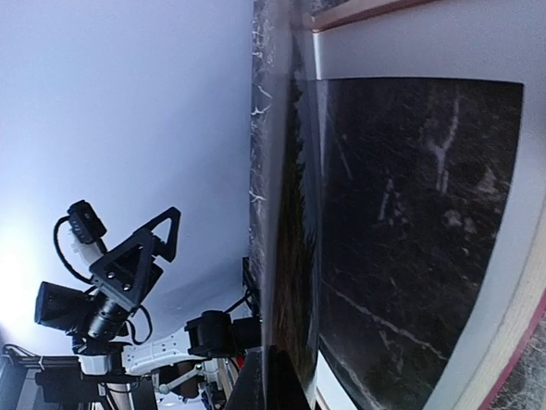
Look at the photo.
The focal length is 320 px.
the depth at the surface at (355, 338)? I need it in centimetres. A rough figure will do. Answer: Around 30 centimetres
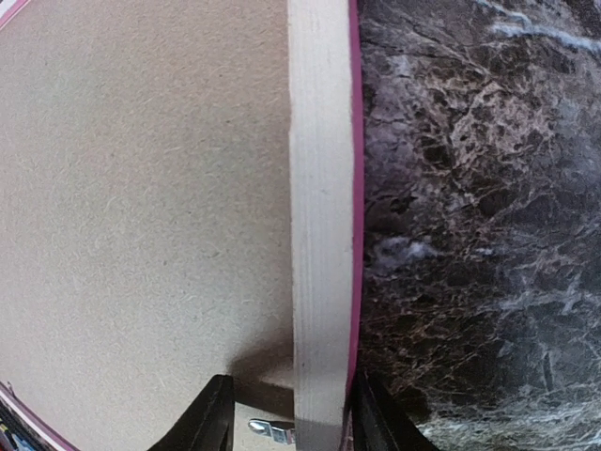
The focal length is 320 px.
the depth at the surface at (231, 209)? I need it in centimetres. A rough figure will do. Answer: Around 9 centimetres
